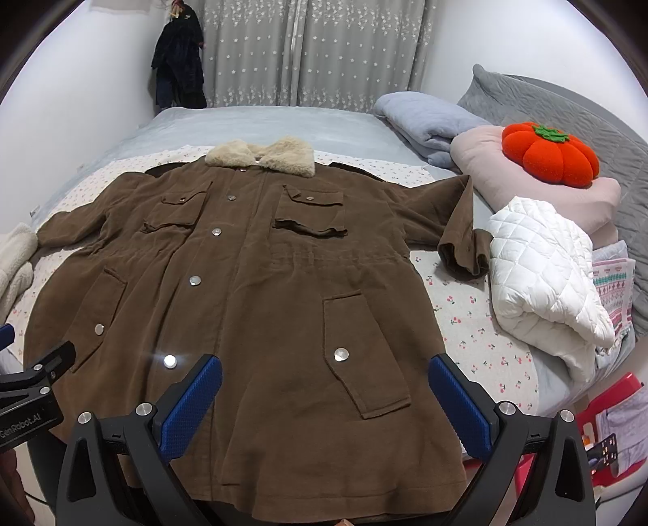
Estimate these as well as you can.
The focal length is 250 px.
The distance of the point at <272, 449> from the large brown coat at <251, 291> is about 17.4 cm.
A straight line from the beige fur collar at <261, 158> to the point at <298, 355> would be 44.0 cm long.
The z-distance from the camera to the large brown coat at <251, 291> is 28.2 cm.
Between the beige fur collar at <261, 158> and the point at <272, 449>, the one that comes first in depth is the point at <272, 449>.
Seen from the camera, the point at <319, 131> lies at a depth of 86.1 cm.
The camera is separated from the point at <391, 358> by 24.8 cm.
